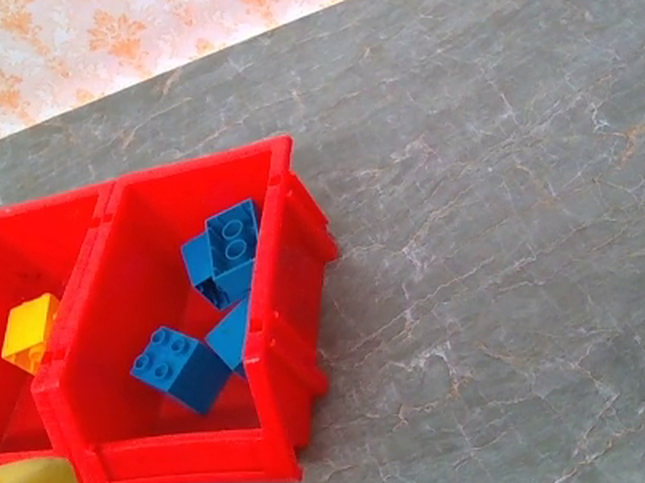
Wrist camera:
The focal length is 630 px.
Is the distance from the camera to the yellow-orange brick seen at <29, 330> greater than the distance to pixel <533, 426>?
Yes
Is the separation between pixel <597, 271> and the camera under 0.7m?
Yes
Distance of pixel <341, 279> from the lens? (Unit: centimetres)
Close to 38.8cm.
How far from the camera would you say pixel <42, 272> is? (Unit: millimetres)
Its depth is about 471mm.
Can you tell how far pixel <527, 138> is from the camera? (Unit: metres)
0.389m.
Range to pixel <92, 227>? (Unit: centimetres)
Approximately 38.4cm.
